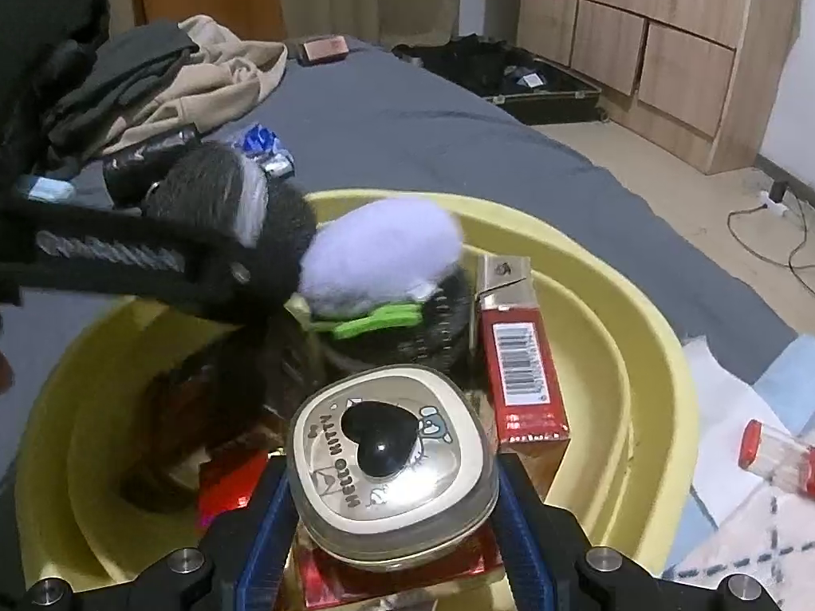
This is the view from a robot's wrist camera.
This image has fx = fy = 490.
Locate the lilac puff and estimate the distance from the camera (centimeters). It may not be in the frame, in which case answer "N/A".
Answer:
(383, 254), 15.9cm
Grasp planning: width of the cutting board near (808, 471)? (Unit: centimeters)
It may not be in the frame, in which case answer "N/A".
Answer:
N/A
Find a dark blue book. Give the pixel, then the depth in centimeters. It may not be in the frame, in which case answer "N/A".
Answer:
N/A
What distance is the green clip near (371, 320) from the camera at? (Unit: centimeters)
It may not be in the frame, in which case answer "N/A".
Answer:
around 15.8cm
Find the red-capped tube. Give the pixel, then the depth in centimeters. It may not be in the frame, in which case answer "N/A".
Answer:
(801, 470), 15.8cm
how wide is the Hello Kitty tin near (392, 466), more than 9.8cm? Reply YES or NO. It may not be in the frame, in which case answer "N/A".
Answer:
NO
